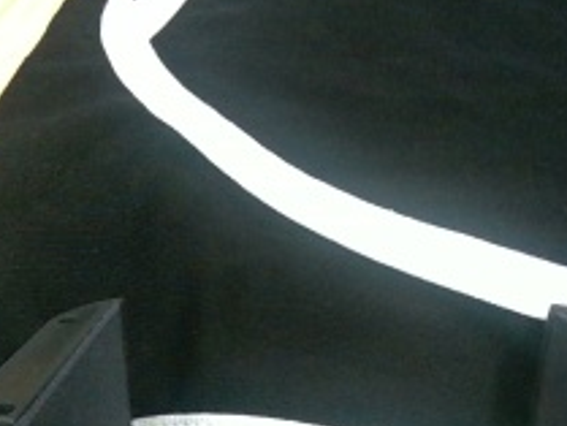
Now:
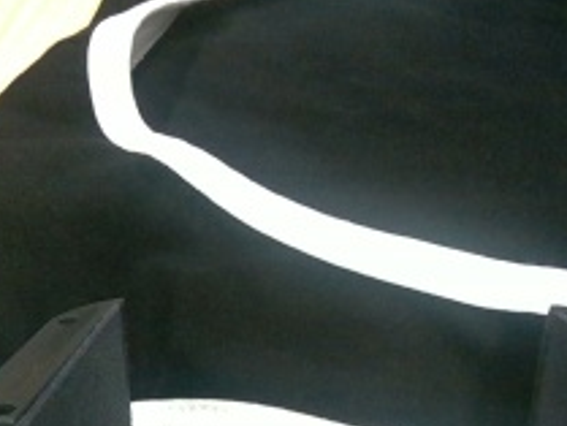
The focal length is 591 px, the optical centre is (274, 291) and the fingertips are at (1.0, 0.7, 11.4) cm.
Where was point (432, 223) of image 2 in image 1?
[487, 221]
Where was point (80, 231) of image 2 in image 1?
[99, 221]
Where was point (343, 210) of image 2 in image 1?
[387, 200]
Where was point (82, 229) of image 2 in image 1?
[102, 218]
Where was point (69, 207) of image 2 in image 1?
[88, 193]
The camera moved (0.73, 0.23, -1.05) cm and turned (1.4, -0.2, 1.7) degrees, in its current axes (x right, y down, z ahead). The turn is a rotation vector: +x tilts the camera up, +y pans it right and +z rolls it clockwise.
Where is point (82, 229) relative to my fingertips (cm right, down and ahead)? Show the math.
Match in image 1: (102, 218)
Lens distortion: small
Without the rotation = (102, 218) rotated by (-1.4, 0.2, -1.7) degrees = (103, 238)
Shift in x = 103 − 82 = 21 px
Pixels from centre = 103 − 274 = -171 px
Depth = (focal length × move right − pixels from centre × move ahead) / shift = (591 × 0.73 − (-171) × (-1.05)) / 21 = (431.43 − 179.55) / 21 = 251.88 / 21 = 12.0 cm
Right of the camera = (x − centre x) × depth / focal length = (82 − 274) × 12.0 / 591 = -3.9 cm
Down from the camera = (y − centre y) × depth / focal length = (229 − 291) × 12.0 / 591 = -1.3 cm
From the fingertips = (right, down, depth) − fingertips = (-3.9, -1.3, 12.0) − (1.0, 0.7, 11.4) = (-4.9, -2.0, 0.6) cm
Between the fingers? maybe
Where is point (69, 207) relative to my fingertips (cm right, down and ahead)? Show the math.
Match in image 1: (88, 193)
Lens distortion: small
Without the rotation = (88, 193) rotated by (-1.4, 0.2, -1.7) degrees = (88, 213)
Shift in x = 88 − 69 = 19 px
Pixels from centre = 88 − 274 = -186 px
Depth = (focal length × move right − pixels from centre × move ahead) / shift = (591 × 0.73 − (-186) × (-1.05)) / 19 = (431.43 − 195.3) / 19 = 236.13 / 19 = 12.4 cm
Right of the camera = (x − centre x) × depth / focal length = (69 − 274) × 12.4 / 591 = -4.3 cm
Down from the camera = (y − centre y) × depth / focal length = (207 − 291) × 12.4 / 591 = -1.8 cm
From the fingertips = (right, down, depth) − fingertips = (-4.3, -1.8, 12.4) − (1.0, 0.7, 11.4) = (-5.3, -2.5, 1.0) cm
Between the fingers? no
